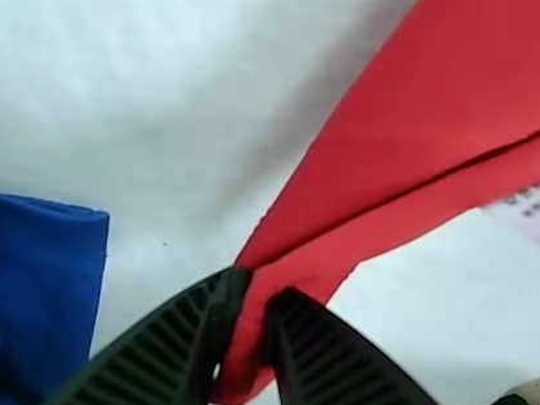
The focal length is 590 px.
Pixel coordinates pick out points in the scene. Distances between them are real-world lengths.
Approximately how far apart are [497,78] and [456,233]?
0.060 m

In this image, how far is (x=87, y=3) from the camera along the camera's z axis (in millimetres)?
126

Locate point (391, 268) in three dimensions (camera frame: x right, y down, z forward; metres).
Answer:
(0.037, 0.020, 0.177)

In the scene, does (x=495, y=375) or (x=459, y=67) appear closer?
(x=459, y=67)

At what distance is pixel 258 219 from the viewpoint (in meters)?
0.160

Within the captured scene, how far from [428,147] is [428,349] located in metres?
0.094

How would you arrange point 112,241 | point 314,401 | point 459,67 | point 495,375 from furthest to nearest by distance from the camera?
point 495,375 > point 112,241 > point 459,67 > point 314,401

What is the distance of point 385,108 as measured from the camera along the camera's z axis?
0.127 metres

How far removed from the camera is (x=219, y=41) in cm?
13.4

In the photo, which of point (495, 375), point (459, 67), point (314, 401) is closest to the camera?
point (314, 401)

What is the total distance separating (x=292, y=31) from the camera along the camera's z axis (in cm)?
13.5

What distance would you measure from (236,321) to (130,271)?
0.050 m

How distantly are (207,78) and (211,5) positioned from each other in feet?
0.054

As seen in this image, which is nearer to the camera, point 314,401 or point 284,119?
point 314,401

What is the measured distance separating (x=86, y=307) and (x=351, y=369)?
8.8cm

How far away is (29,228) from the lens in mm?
144

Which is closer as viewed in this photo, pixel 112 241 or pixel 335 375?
pixel 335 375

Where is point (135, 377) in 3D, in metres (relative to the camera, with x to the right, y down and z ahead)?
(-0.022, 0.028, 0.096)

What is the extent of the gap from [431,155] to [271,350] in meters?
0.055

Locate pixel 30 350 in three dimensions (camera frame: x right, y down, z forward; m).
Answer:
(-0.067, 0.041, 0.165)

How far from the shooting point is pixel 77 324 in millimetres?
163

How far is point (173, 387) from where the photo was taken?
96 millimetres

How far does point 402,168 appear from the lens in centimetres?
12.9
